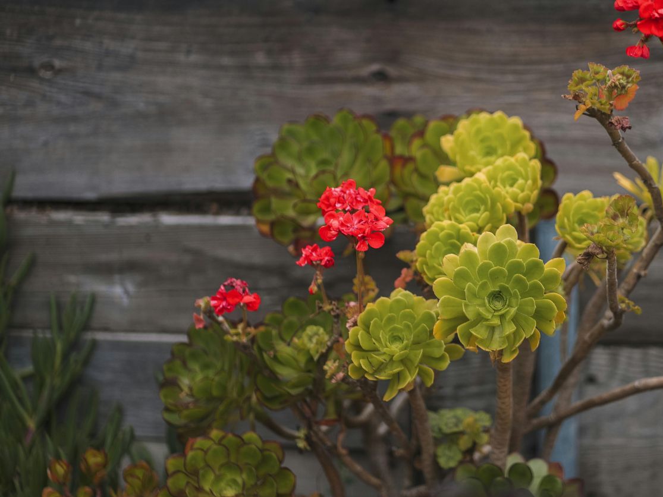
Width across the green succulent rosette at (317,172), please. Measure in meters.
Probably around 0.189 meters.

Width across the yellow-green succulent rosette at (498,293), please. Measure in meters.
Probably around 0.133 meters.

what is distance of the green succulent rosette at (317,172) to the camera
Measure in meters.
Roughly 1.238 meters from the viewpoint.

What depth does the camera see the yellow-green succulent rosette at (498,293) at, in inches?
Approximately 35.7 inches.

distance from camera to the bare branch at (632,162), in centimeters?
Looks like 94.9 centimeters.

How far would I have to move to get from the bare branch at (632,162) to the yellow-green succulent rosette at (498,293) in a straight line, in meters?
Roughly 0.209 meters.

